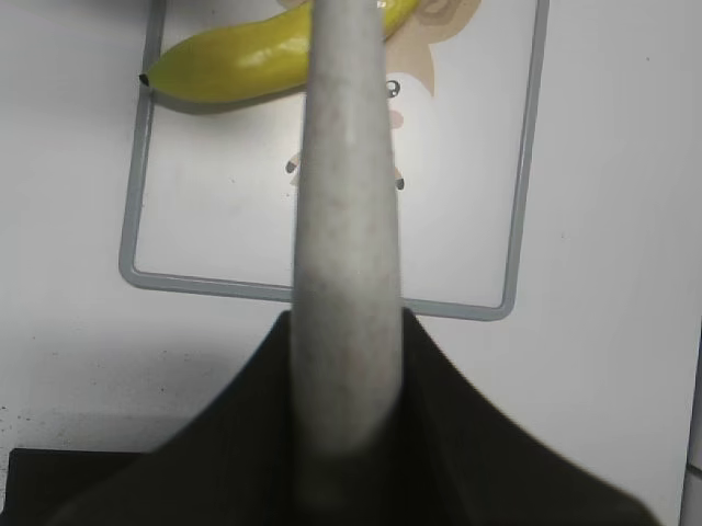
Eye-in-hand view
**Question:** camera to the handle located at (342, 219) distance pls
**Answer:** 8.8cm.

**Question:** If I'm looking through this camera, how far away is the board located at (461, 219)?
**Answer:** 31.4cm.

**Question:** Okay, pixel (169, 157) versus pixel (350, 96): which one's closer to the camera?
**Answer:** Pixel (350, 96).

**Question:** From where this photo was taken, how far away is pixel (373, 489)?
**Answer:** 9.1cm.

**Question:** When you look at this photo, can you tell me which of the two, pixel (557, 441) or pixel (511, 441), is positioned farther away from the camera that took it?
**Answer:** Pixel (557, 441).

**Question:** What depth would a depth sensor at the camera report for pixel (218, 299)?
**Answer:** 29.8cm.

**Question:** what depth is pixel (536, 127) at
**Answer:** 32.5cm.

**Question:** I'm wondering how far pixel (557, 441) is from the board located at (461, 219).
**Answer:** 14.7cm.

